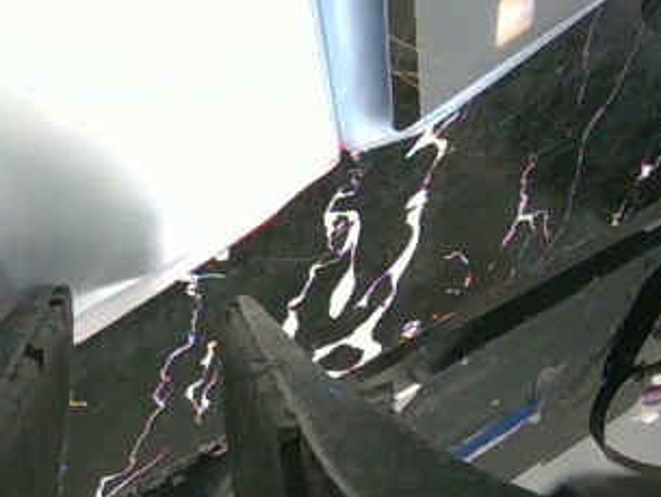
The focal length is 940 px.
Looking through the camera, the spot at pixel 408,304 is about 9.7 in away.
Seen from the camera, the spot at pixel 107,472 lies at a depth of 8.0 in.
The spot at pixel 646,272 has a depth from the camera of 14.3 in.
